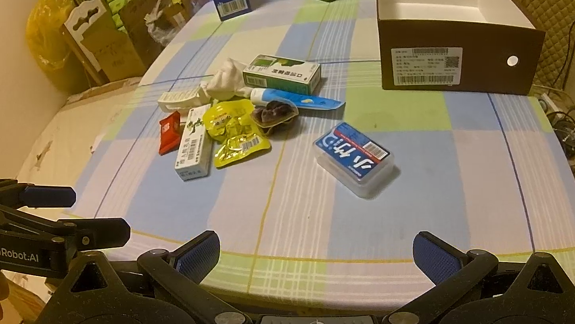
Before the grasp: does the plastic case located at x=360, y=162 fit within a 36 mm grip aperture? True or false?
false

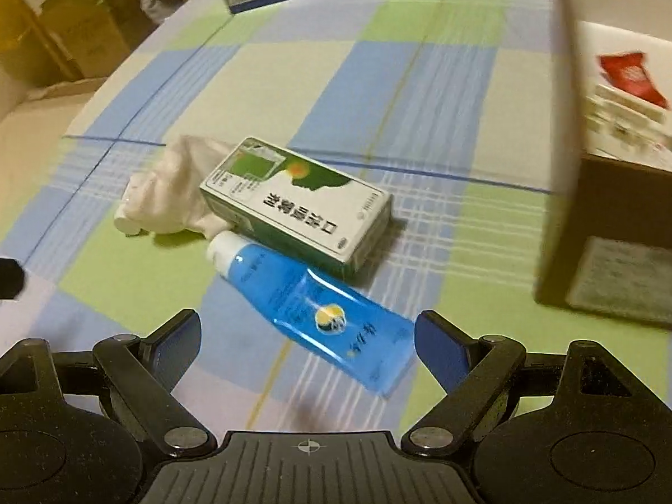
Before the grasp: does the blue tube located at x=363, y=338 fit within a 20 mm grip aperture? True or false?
false

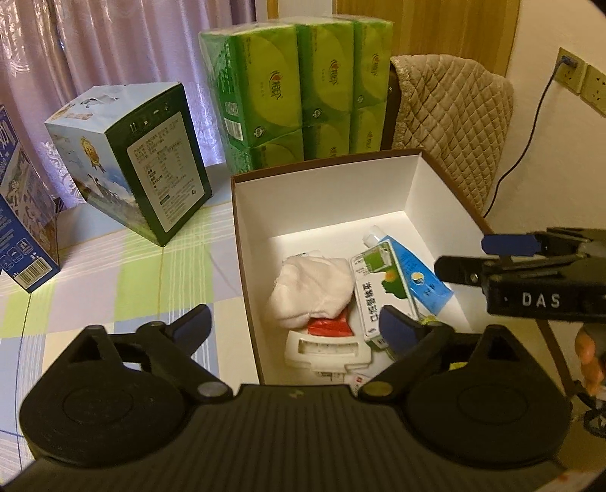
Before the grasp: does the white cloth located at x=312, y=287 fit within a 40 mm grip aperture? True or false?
false

